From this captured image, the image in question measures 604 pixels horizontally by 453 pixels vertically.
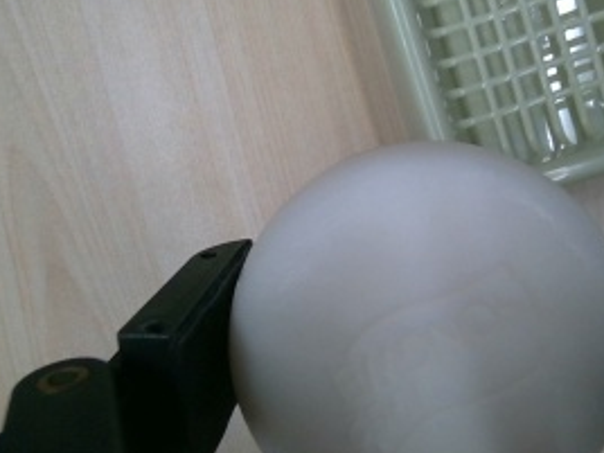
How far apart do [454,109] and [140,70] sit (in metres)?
0.110

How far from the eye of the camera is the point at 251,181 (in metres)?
0.177

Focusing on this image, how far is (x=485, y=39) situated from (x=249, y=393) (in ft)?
0.425

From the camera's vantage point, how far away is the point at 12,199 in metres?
0.189

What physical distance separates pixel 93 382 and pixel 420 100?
107mm

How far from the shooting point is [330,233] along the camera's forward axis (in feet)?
0.219

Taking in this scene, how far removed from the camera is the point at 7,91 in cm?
18.8

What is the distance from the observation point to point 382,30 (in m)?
0.153

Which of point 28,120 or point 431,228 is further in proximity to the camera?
point 28,120

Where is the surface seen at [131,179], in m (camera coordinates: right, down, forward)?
(-0.059, -0.017, 0.183)

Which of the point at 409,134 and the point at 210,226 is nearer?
the point at 409,134

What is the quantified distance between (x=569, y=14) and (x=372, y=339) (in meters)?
0.137

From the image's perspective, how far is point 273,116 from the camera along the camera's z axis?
17.5 cm

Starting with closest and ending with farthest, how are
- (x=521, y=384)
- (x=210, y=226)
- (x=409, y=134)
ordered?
(x=521, y=384) < (x=409, y=134) < (x=210, y=226)

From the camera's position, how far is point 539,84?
146mm

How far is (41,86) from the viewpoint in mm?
186

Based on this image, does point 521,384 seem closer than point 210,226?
Yes

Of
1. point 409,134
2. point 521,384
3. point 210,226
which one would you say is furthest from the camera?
point 210,226

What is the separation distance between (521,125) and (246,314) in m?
0.116

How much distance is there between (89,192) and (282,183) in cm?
6.9

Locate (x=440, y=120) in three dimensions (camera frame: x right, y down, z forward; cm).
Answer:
(3.9, -3.0, 13.4)

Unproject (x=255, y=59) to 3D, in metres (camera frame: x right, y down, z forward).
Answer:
(-0.015, -0.058, 0.175)

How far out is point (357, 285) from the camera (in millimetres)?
64
